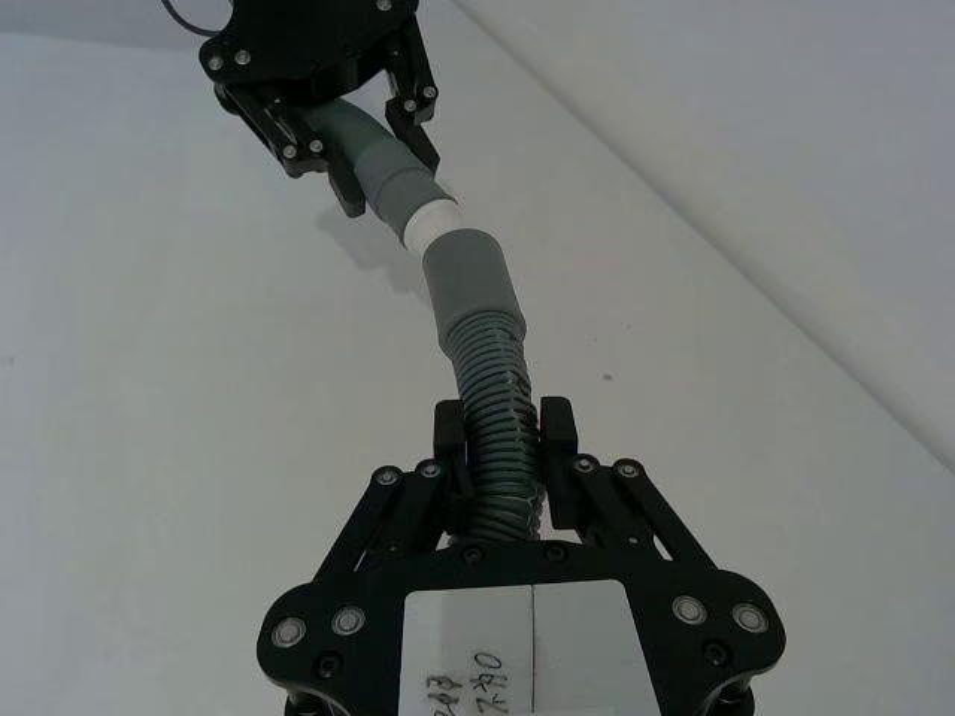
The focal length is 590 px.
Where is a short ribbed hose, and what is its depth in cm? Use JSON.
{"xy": [485, 346], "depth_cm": 17.3}
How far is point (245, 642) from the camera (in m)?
0.215
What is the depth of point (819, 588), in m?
0.252
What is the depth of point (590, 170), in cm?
42.9
